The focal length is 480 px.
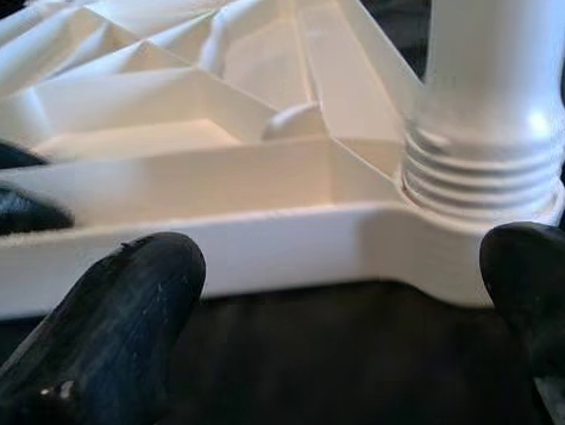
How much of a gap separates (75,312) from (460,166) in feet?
0.364

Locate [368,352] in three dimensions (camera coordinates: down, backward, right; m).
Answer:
(0.044, -0.149, 0.027)

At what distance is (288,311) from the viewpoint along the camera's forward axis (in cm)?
16.8

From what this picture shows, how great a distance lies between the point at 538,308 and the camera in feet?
0.256

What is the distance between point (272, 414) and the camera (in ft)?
0.452

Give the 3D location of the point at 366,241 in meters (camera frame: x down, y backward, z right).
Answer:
(0.009, -0.160, 0.028)

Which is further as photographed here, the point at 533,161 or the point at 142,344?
the point at 533,161

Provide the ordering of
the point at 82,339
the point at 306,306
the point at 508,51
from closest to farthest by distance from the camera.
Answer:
the point at 82,339, the point at 508,51, the point at 306,306

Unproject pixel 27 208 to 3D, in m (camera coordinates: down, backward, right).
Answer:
(-0.001, -0.175, -0.091)

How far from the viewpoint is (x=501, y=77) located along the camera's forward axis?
125 mm

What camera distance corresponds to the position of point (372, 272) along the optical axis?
0.551 feet

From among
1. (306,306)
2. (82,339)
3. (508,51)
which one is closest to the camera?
(82,339)

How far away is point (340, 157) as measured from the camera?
6.93 inches

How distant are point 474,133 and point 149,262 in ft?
0.323

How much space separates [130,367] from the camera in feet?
0.217

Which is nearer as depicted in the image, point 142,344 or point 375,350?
point 142,344

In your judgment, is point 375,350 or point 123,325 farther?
point 375,350

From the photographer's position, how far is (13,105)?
0.826 feet

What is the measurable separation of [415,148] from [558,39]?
0.048 metres

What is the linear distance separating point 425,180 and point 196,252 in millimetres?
83

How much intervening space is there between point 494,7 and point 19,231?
0.548 ft

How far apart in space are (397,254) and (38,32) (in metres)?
0.323

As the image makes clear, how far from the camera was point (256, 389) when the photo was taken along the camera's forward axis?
0.145 metres
